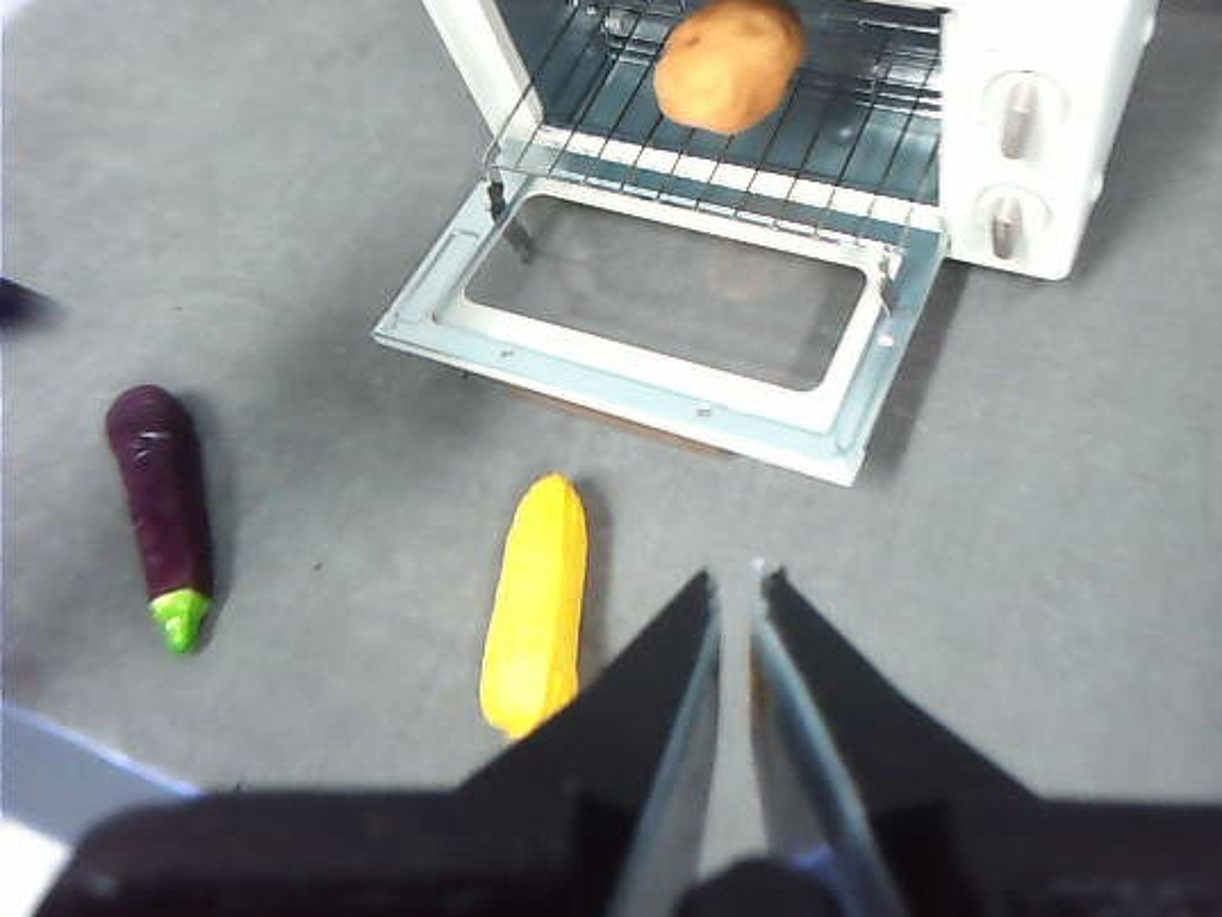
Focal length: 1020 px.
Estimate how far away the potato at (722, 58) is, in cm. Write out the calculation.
True size ≈ 6.8 cm
Opposite edges: (670, 35), (789, 88)
Size in pixels = √((789 − 670)² + (88 − 35)²) = 130 px
Distance from the camera = focal length × true size ÷ size in pixels = 1020 × 6.8 ÷ 130 = 53.4 cm
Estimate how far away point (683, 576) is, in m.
0.539
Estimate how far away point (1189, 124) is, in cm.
63.6
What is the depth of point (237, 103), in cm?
76.9
